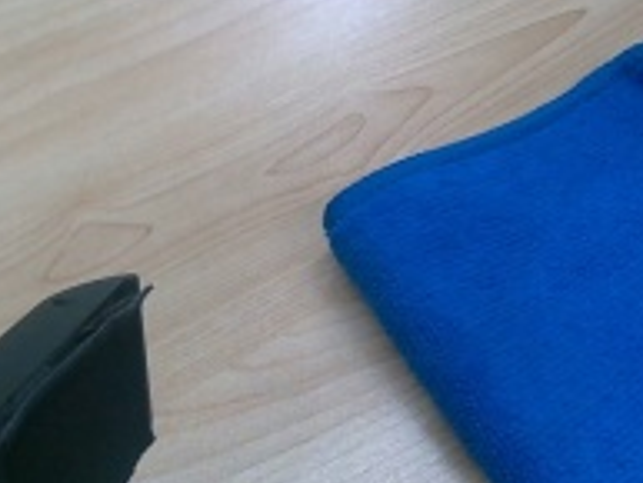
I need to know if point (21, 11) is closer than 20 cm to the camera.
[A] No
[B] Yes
[A]

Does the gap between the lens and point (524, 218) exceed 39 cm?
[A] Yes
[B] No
[B]

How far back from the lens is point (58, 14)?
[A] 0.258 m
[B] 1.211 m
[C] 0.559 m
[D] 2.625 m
[A]

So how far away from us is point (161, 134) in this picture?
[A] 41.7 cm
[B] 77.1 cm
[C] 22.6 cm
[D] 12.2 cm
[C]

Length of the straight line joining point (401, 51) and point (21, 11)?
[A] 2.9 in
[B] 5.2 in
[B]

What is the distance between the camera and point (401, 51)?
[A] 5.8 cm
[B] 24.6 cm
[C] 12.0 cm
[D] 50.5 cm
[B]

